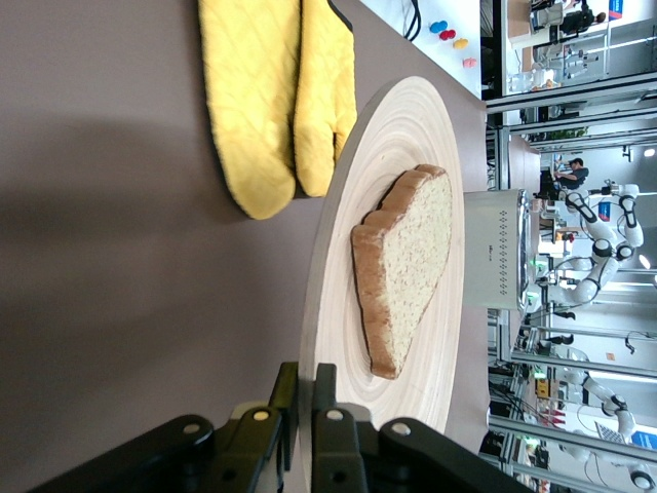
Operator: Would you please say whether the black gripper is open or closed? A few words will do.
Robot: It is open.
Operator: Is the point at (188, 225) in excess of 0.4 m from the lens? Return a boolean.
Robot: False
Operator: What depth would a depth sensor at the camera report for the point at (95, 134)? Reply in plain English.
Robot: That's 0.245 m.
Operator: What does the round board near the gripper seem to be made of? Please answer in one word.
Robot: Wood
Operator: From this vantage point, how far off is the point at (0, 348)? Reply in plain English.
Robot: I'd say 0.205 m.
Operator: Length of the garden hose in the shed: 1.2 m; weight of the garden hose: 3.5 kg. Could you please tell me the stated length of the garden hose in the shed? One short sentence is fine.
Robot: The garden hose is stated to be 1.2 m long.
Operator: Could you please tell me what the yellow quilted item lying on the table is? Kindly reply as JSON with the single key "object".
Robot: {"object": "oven mitt"}
Operator: Let me know the depth of the toast at (407, 268). Reply in plain English.
Robot: Somewhere near 0.254 m.
